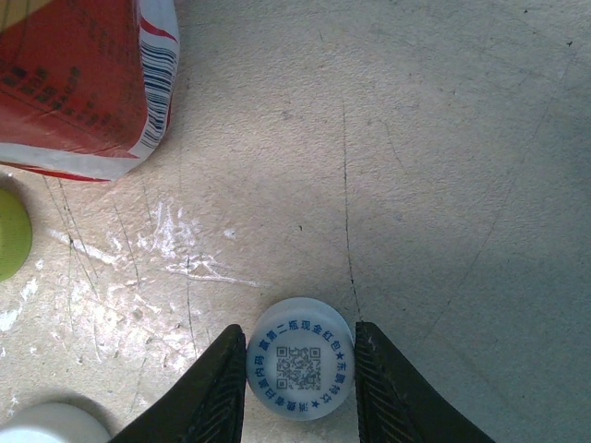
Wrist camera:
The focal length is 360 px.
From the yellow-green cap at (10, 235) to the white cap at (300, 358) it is 9 centimeters.
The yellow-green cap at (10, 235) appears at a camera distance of 10 centimeters.
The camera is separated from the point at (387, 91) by 10 centimeters.
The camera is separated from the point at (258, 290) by 11 centimeters.
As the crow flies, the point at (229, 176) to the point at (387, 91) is 5 centimeters.
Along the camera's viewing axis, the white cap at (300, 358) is 9 centimeters out.
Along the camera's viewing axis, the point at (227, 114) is 11 centimeters out.
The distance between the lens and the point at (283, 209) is 11 centimeters.
